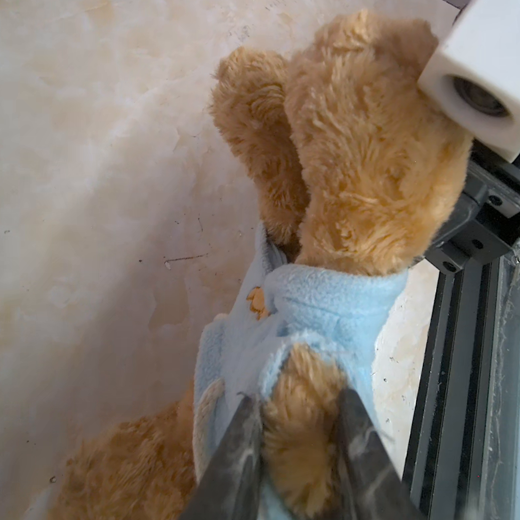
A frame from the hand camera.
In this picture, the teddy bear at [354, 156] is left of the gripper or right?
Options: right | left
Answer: right
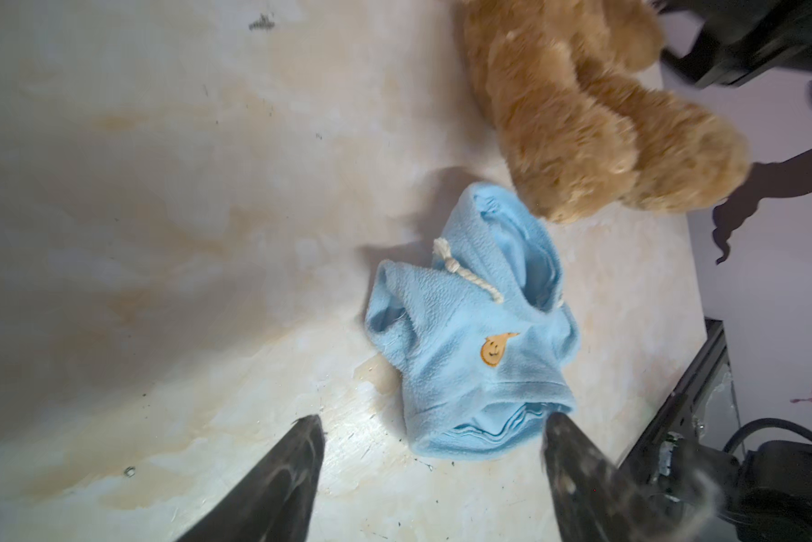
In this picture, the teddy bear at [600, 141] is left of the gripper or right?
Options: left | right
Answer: right
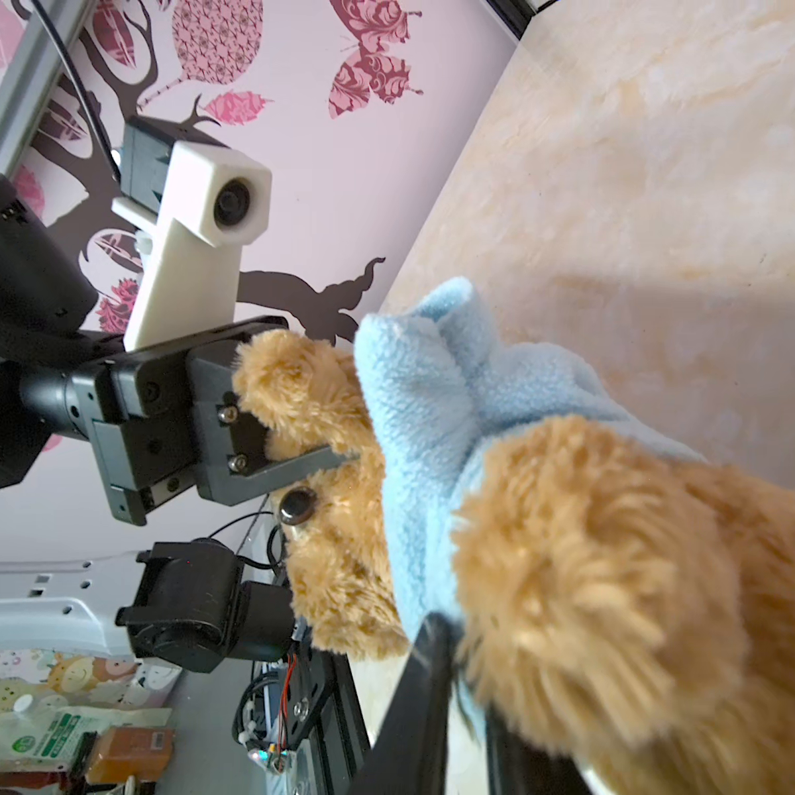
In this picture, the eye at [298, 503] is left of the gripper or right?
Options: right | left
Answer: left
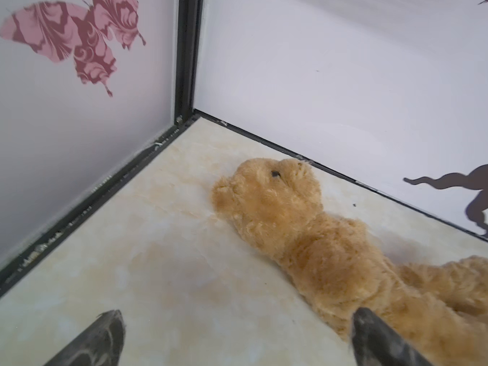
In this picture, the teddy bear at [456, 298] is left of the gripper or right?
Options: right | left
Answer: right
